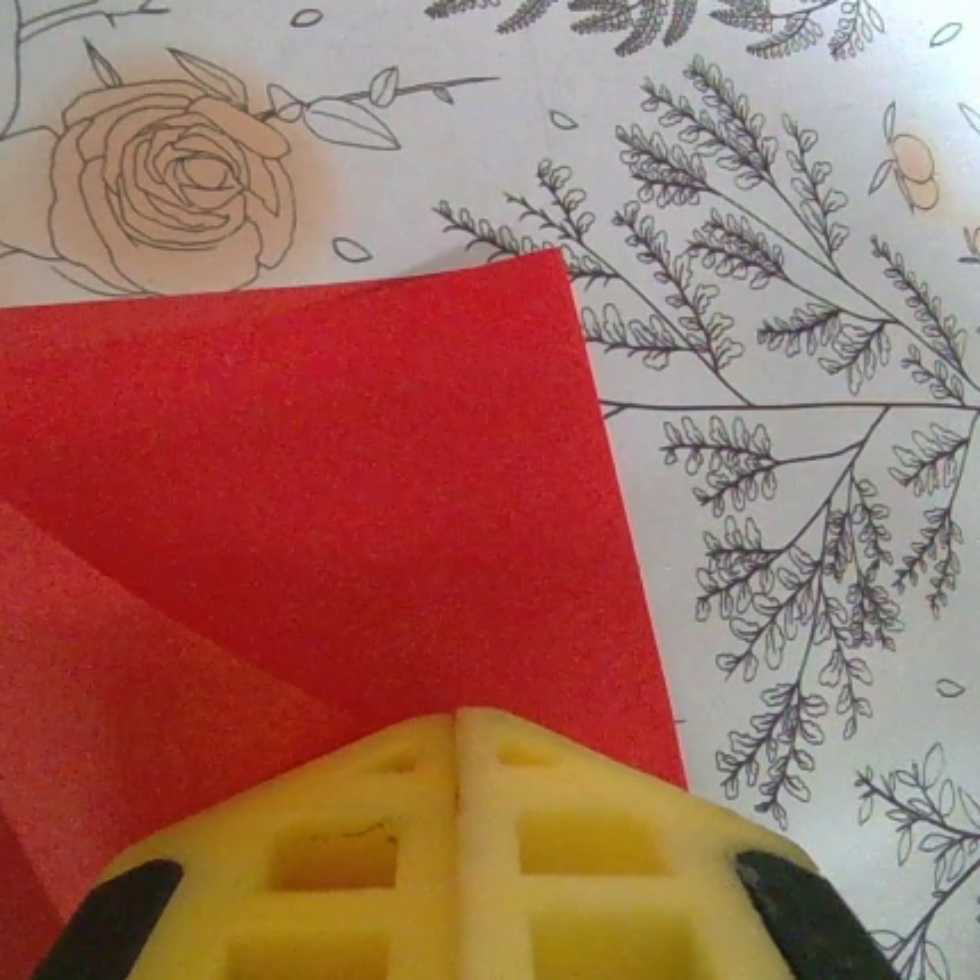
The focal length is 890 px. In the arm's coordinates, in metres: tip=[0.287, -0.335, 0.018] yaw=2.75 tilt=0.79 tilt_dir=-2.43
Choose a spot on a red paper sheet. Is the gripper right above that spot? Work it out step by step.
Red paper sheet: at (60, 570)
Going straight down, the gripper lands at: (445, 756)
Offset right in the image: about -0.040 m
Offset up in the image: about 0.019 m
Image right, in the arm's axes = (cos(yaw), sin(yaw)) = (cos(2.75), sin(2.75)) = (-0.924, 0.382)
Image up, in the arm's axes = (-sin(yaw), cos(yaw)) = (-0.382, -0.924)
Move = offset right * image right + offset up * image up = -0.040 * (-0.924, 0.382) + 0.019 * (-0.382, -0.924) = (0.030, -0.033) m
New position = tip + move = (0.287, -0.335) + (0.030, -0.033) = (0.317, -0.368) m
Length of the move = sqrt(0.030^2 + (-0.033)^2) = 0.045 m
Lined up (within 0.02 m)? 0.045 >= 0.02, so no
